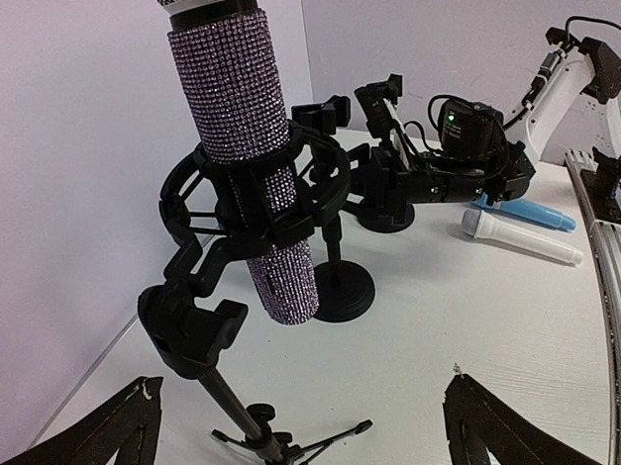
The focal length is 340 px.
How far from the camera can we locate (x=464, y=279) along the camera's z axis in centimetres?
48.2

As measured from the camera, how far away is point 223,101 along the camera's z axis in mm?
117

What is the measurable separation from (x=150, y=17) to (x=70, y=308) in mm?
460

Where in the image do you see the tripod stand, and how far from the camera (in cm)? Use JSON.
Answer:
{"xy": [194, 322], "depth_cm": 10.3}

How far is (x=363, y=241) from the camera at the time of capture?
57.7cm

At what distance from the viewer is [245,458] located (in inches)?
12.58

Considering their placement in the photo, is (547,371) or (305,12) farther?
(305,12)

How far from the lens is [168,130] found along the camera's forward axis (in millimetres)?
515

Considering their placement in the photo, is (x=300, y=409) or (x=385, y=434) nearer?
(x=385, y=434)

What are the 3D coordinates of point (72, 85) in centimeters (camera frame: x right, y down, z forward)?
(-31.3, -19.3, 33.8)

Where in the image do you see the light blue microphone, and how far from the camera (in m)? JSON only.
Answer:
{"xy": [525, 210], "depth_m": 0.552}

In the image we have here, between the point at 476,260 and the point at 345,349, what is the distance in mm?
265

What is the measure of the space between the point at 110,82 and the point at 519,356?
2.221ft

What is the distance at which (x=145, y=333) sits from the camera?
1.540ft

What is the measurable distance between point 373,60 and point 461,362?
2.497 ft

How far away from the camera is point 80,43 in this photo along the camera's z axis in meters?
0.326

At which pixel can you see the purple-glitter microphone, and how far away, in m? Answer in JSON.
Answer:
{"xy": [239, 104], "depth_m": 0.119}

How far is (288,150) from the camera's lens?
0.466ft

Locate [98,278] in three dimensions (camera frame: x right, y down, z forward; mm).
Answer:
(-322, 71, 440)

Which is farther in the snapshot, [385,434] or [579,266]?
[579,266]

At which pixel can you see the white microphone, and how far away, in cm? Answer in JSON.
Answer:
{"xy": [521, 239], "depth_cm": 49.7}
